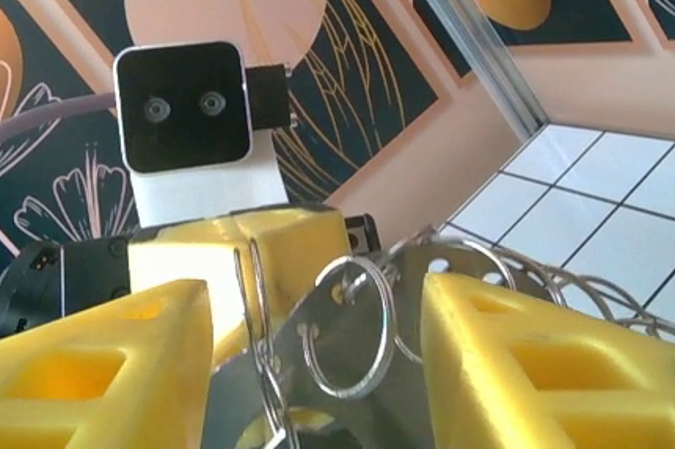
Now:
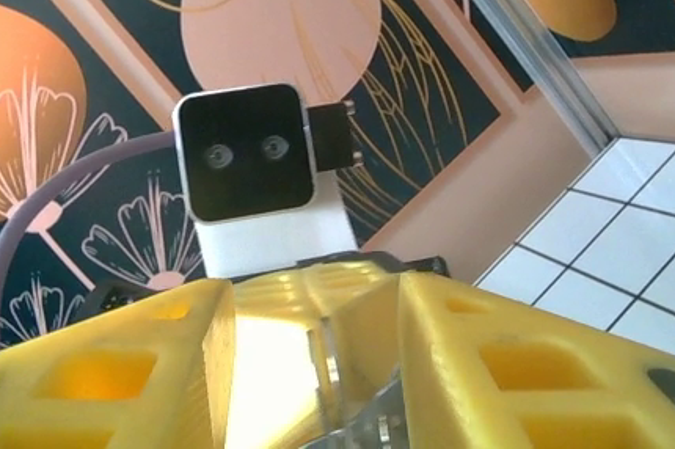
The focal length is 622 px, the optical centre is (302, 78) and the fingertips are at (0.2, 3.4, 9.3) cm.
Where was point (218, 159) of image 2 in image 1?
[156, 112]
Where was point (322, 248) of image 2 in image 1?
[255, 200]
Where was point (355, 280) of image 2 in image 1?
[286, 221]
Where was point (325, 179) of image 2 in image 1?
[261, 138]
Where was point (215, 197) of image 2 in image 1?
[151, 149]
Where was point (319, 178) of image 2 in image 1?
[255, 136]
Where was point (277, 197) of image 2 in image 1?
[212, 151]
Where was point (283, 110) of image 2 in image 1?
[222, 67]
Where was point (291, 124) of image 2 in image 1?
[229, 81]
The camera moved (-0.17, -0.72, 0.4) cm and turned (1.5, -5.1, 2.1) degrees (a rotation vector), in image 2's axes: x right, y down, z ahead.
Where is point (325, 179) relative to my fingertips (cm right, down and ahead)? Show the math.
Match in image 1: (261, 138)
Lens distortion: small
Without the rotation = (261, 138) rotated by (-1.5, 5.1, -2.1) degrees = (319, 155)
Parallax in y = 155 - 179 = -24 px
Pixels from centre = 155 - 78 = 77 px
Depth = (focal length * move down - pixels from centre * move ahead) / parallax = (622 * (-0.72) - 77 * 0.4) / (-24) = (-447.84 - 30.8) / (-24) = -478.64 / (-24) = 19.9 cm
Right of the camera = (x - centre x) * depth / focal length = (325 - 302) * 19.9 / 622 = 0.7 cm
Down from the camera = (y - centre y) * depth / focal length = (179 - 78) * 19.9 / 622 = 3.2 cm
From the fingertips = (right, down, depth) - fingertips = (0.7, 3.2, 19.9) - (0.2, 3.4, 9.3) = (0.5, -0.2, 10.6) cm
Between the fingers? no
